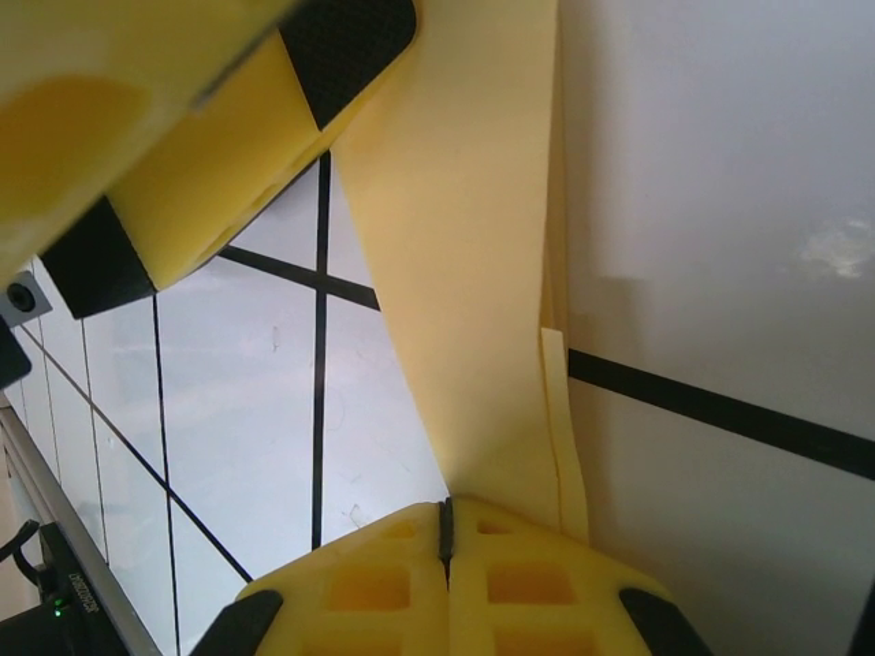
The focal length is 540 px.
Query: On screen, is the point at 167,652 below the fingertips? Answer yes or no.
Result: Yes
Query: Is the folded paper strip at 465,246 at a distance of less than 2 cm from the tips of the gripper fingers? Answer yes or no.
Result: No
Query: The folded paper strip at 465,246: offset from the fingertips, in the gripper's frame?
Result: Right 0.2 cm, then up 4.7 cm, then forward 1.2 cm
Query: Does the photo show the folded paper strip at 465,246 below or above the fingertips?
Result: Above
